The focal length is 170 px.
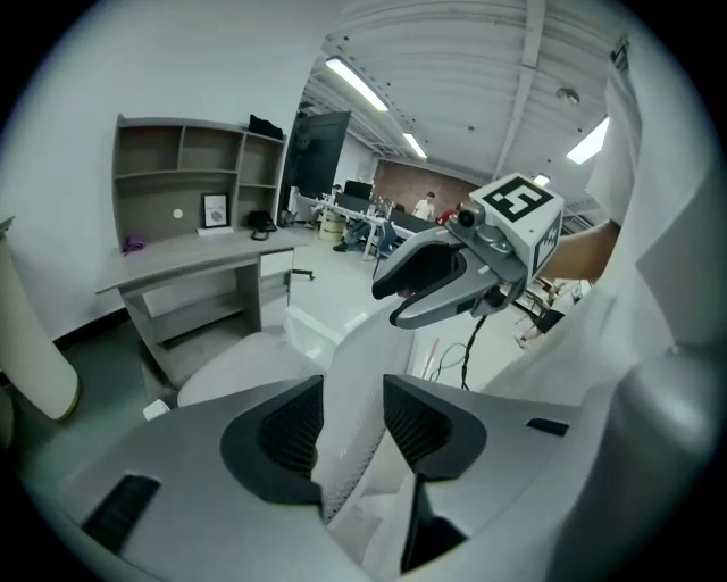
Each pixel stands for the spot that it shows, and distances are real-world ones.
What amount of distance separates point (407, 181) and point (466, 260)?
19.708ft

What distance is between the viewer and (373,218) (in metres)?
2.69

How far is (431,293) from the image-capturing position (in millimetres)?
134

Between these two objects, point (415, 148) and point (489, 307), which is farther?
point (415, 148)

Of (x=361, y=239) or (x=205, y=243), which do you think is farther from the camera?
(x=361, y=239)

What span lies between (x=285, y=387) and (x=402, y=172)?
6.27 m

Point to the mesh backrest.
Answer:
(354, 374)

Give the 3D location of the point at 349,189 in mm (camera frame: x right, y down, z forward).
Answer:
(-222, -1881, 2870)

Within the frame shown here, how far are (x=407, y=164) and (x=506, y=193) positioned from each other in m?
6.11

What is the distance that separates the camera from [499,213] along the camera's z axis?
13.0cm

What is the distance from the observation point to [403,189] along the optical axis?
16.328 feet

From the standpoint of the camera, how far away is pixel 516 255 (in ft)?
0.41

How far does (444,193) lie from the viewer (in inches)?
175.16

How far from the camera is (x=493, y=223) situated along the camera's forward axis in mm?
139

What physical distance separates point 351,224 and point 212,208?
3135 millimetres

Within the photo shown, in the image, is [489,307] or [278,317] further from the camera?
[278,317]

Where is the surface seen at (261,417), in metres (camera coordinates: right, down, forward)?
(-0.036, 0.046, 0.048)

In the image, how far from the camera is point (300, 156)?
4.177 ft
